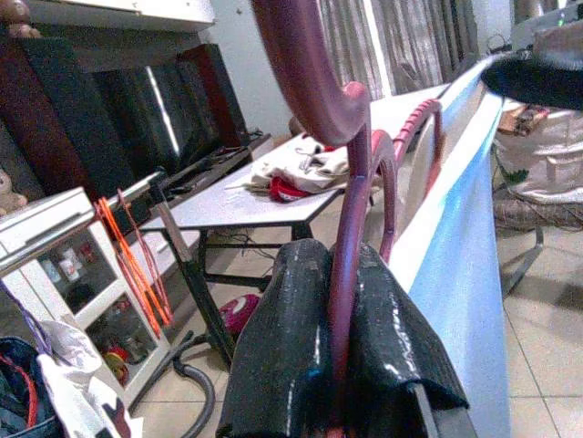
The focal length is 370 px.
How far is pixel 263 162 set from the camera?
40.77 inches

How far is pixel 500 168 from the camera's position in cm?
110.4

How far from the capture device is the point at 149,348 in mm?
1411

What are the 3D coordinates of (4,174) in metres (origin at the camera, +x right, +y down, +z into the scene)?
(-0.970, -0.138, 1.229)

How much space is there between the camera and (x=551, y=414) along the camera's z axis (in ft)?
2.872

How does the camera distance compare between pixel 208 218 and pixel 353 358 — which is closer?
pixel 353 358

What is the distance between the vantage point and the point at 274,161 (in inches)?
38.66

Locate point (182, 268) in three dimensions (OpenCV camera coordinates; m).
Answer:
(-0.234, 0.109, 0.771)

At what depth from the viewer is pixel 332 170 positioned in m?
0.897

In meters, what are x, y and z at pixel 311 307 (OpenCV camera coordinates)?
(0.003, 0.016, 0.063)

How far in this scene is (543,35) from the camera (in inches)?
48.80

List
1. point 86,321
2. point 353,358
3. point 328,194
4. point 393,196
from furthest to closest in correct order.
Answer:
point 86,321
point 328,194
point 393,196
point 353,358

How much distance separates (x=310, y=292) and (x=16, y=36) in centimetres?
146.8

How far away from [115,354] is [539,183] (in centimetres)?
142.3

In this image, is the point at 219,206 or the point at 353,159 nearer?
the point at 353,159

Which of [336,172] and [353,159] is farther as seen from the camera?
[336,172]

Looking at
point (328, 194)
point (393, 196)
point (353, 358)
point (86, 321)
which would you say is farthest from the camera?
point (86, 321)

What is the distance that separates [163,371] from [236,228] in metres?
0.837

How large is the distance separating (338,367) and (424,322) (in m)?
0.017

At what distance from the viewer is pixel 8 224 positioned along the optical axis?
1.018 meters

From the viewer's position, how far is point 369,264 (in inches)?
2.97

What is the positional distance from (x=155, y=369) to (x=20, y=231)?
68.2cm
